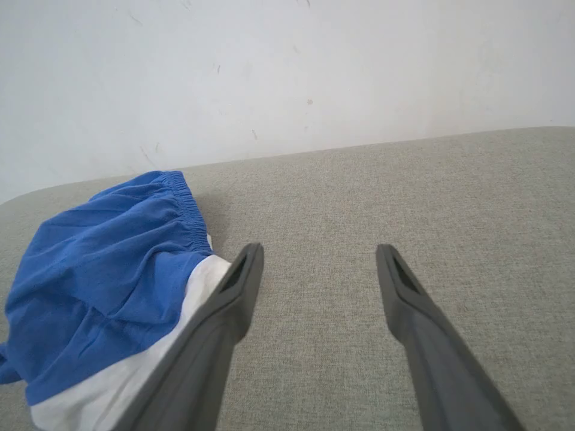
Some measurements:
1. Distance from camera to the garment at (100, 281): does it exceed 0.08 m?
Yes
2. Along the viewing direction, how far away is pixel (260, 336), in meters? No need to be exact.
Its depth is about 0.21 m.
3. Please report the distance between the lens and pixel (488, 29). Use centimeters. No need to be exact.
I'd estimate 42 cm.
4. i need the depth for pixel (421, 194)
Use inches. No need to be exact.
It's about 11 in away.
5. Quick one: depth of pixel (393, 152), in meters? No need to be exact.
0.40 m.
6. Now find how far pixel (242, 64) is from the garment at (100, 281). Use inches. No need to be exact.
About 18 in, straight-line.
